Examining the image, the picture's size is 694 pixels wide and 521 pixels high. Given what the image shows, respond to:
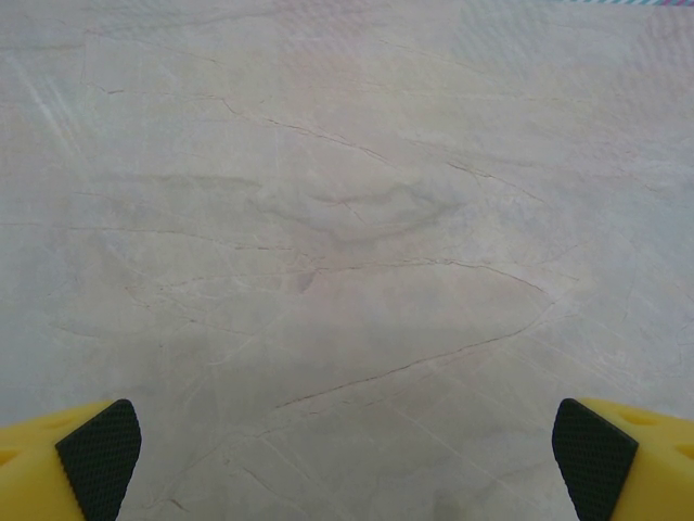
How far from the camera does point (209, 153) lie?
223mm

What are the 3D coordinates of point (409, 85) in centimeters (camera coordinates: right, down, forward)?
(4.3, -11.1, 26.7)

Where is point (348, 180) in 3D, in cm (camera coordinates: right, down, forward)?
(0.4, -4.1, 21.3)

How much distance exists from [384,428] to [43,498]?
0.100m

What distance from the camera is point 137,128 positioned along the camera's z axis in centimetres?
23.3

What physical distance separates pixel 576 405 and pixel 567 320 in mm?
95

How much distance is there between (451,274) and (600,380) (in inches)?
2.64

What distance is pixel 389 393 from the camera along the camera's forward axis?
0.150 m

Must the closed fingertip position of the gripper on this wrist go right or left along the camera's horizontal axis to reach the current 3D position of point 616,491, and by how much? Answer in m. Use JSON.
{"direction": "right", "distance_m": 0.047}

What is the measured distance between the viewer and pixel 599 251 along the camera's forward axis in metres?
0.192

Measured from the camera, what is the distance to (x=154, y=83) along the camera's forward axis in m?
0.259

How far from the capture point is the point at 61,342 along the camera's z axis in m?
0.157

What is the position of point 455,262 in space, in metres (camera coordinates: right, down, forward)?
(0.050, 0.000, 0.185)

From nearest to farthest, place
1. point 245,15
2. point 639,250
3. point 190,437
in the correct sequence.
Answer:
point 190,437, point 639,250, point 245,15

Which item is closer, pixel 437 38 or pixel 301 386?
pixel 301 386

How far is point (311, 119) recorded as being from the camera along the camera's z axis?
24.2 cm

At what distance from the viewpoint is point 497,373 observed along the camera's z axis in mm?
156

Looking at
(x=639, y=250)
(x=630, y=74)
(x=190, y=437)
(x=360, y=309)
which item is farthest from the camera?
(x=630, y=74)

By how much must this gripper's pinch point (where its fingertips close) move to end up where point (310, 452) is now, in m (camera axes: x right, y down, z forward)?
(-0.011, 0.027, 0.045)

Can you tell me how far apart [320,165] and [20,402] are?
6.23 inches

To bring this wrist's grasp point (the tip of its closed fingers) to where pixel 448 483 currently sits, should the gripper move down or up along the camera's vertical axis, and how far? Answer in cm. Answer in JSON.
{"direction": "down", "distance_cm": 3.5}

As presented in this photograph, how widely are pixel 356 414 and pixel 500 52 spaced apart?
0.885 ft

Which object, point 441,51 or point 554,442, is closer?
point 554,442

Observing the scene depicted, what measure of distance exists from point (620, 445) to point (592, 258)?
138 mm

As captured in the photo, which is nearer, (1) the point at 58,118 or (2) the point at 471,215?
(2) the point at 471,215

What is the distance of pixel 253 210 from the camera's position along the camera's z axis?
0.200 metres

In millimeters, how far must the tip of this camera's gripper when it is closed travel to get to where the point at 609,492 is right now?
51
